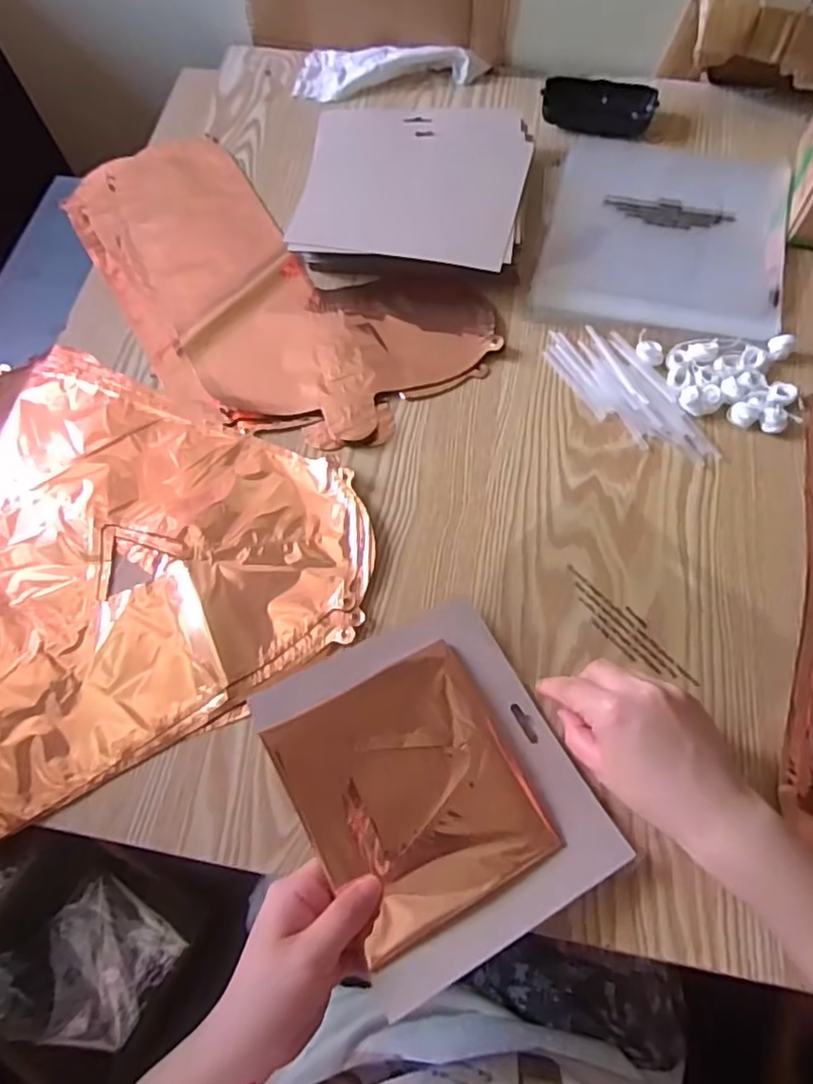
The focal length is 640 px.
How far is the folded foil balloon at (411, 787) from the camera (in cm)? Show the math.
Edge pixels: (344, 691), (460, 916)
Actual span ≈ 15.3 cm
Span in the image = √((460 - 344)² + (916 - 691)²) = 253 px
Distance = focal length · actual span / span in the image = 640 · 15.3 / 253 = 38.7 cm
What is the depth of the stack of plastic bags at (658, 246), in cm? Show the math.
Edge pixels: (549, 225), (785, 254)
Actual span ≈ 21.6 cm
Span in the image = √((785 - 549)² + (254 - 225)²) = 238 px
Distance = focal length · actual span / span in the image = 640 · 21.6 / 238 = 58.1 cm
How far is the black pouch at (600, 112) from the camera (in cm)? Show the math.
Edge pixels: (541, 93), (658, 108)
Actual span ≈ 11.6 cm
Span in the image = √((658 - 541)² + (108 - 93)²) = 118 px
Distance = focal length · actual span / span in the image = 640 · 11.6 / 118 = 62.9 cm
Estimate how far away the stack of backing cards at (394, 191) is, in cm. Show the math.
Edge pixels: (302, 191), (523, 191)
Actual span ≈ 20.2 cm
Span in the image = 523 - 302 = 221 px
Distance = focal length · actual span / span in the image = 640 · 20.2 / 221 = 58.5 cm
